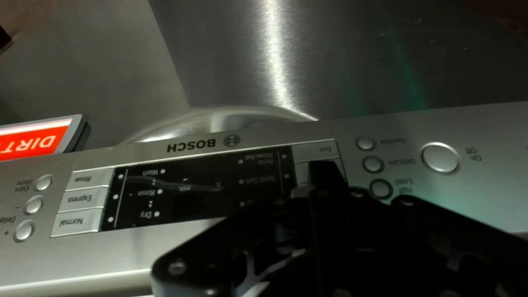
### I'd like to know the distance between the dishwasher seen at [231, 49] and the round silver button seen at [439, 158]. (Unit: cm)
About 23.7 cm.

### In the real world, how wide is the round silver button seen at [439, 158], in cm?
About 2.3 cm.

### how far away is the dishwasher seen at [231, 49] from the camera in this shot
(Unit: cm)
About 33.4 cm.

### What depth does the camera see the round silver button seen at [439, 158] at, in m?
About 0.186 m.

